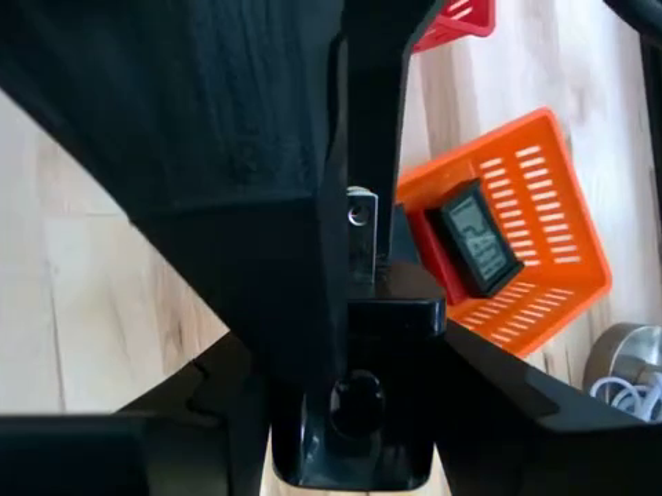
Prompt: How far does the small display seen at column 479, row 247 lie from the point of view of this shot?
Response: 262mm

Prompt: Need depth of the spot at column 331, row 418 from the camera.
Response: 82mm

Prompt: depth of the spot at column 288, row 477
Response: 84mm

Prompt: Let me know the depth of the spot at column 604, row 267.
Response: 268mm

Prompt: From where the camera sits, does the spot at column 484, row 88 lie nearer than the spot at column 348, row 467? (yes/no)
Response: No

